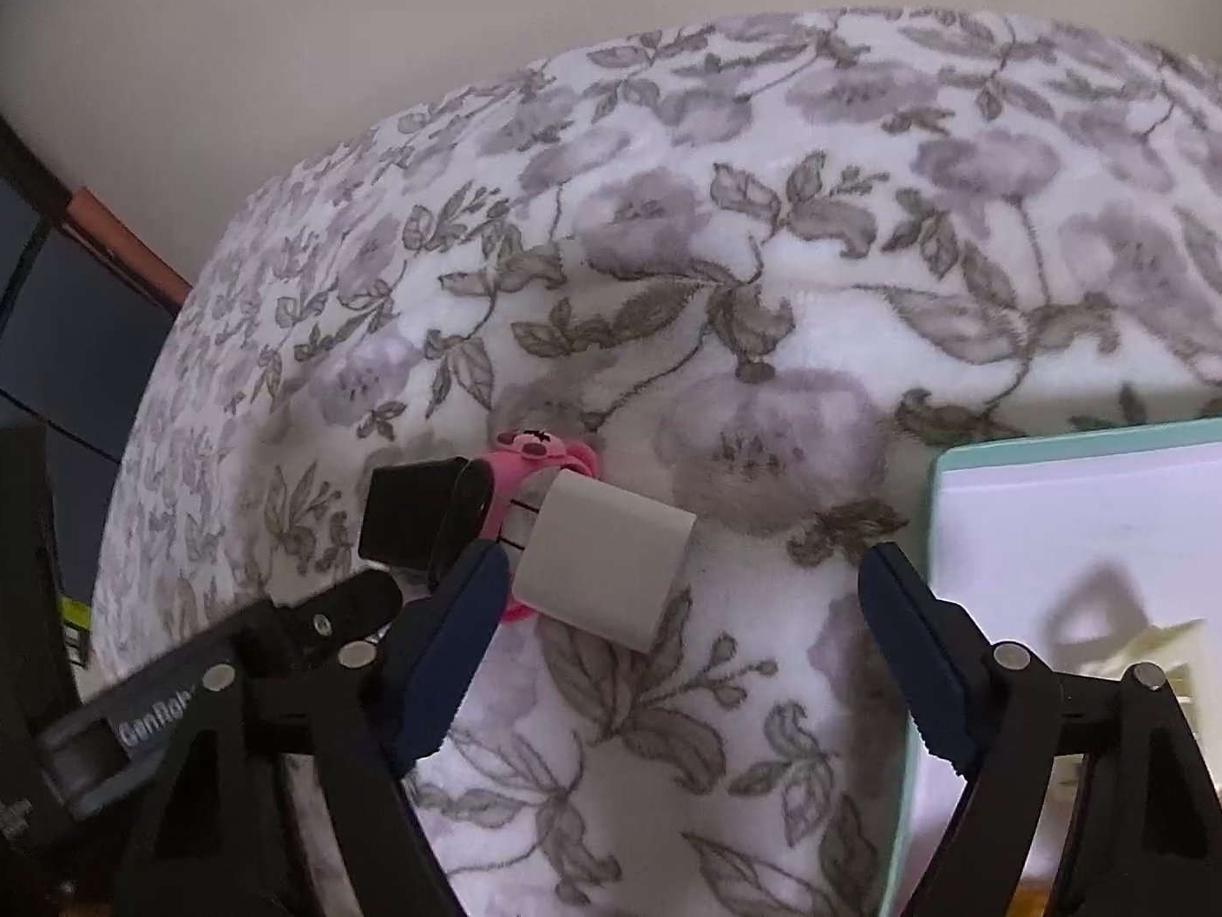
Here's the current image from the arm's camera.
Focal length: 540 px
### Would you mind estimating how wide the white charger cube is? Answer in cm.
Edge to edge, the white charger cube spans 4.2cm.

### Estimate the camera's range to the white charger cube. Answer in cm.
The distance between the lens and the white charger cube is 13.9cm.

